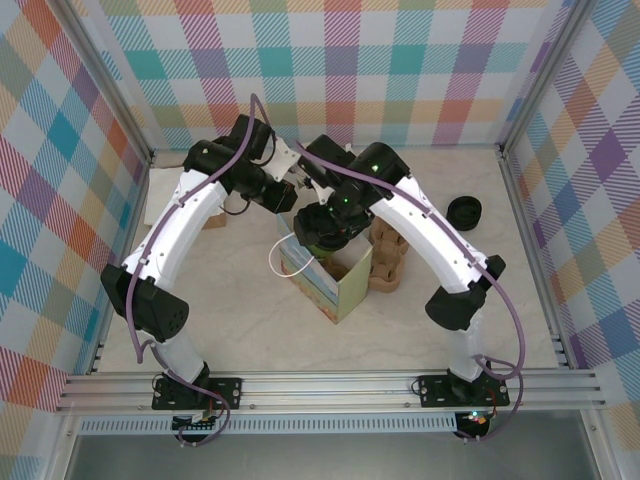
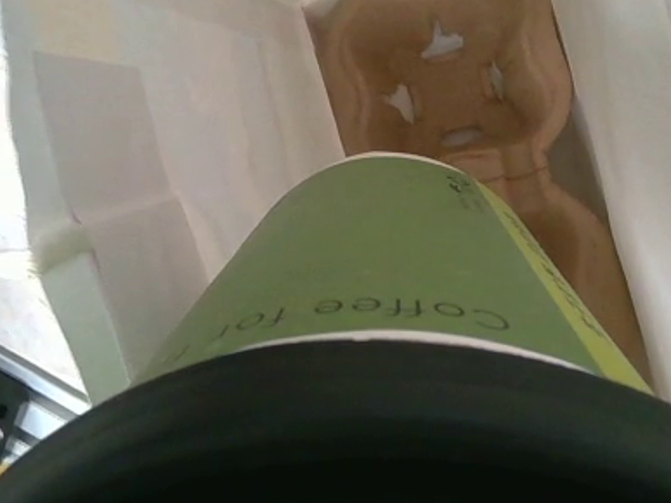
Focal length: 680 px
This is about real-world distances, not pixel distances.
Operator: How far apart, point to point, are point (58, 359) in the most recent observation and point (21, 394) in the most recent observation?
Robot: 32 millimetres.
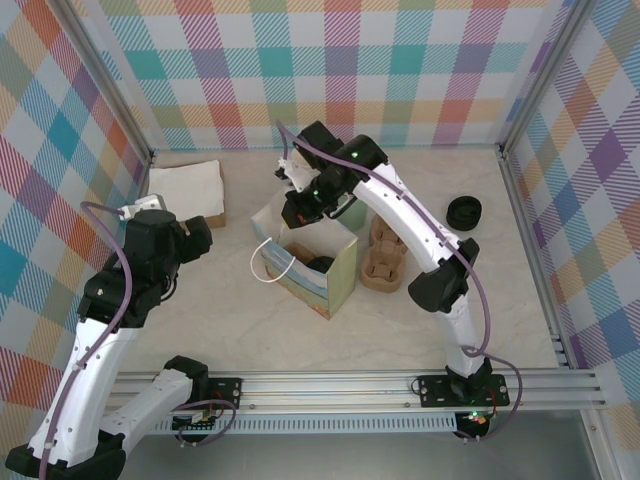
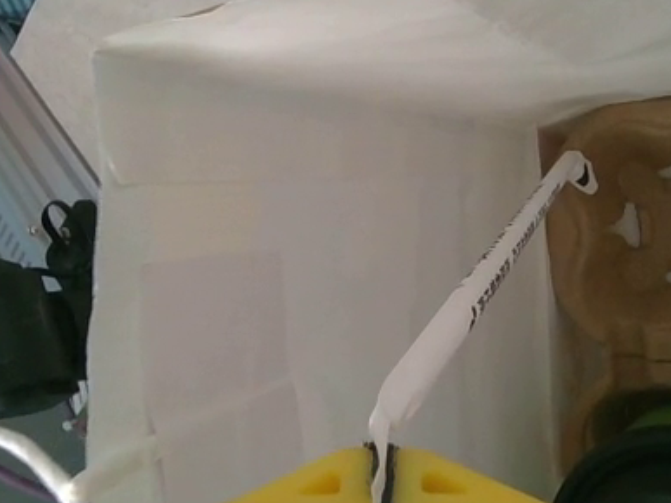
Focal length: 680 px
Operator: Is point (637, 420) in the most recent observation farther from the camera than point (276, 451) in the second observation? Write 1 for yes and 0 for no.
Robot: 1
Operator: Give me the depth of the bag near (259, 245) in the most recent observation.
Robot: 143 millimetres.
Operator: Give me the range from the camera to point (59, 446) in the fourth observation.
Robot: 568 millimetres.
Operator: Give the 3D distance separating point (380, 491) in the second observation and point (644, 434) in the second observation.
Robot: 21 millimetres.
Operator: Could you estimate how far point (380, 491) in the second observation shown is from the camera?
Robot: 53 millimetres.
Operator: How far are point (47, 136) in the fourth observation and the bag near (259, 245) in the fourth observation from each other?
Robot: 469 millimetres.
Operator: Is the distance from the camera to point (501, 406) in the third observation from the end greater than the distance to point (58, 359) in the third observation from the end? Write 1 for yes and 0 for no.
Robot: 0
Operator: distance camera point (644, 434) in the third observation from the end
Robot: 53 millimetres.
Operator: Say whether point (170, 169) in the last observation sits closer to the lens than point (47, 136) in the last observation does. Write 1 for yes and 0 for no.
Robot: 1
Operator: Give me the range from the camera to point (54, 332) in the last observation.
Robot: 405 millimetres.
